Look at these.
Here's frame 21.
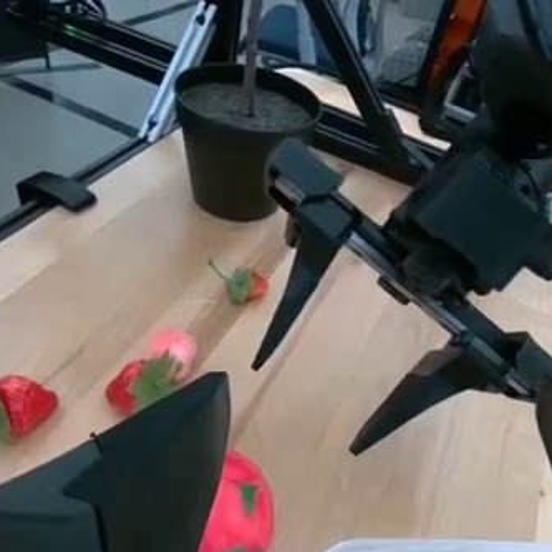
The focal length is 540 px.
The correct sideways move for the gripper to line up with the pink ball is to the left.
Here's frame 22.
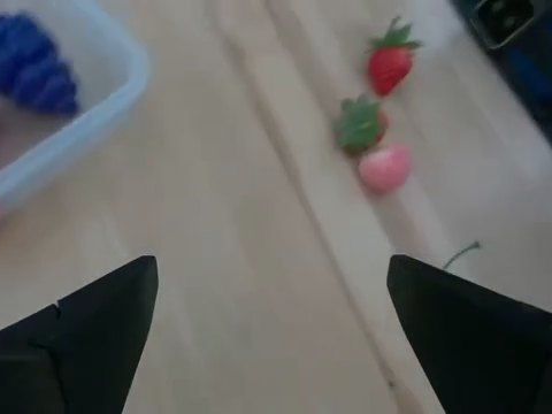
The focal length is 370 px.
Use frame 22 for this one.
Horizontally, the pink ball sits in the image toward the right.
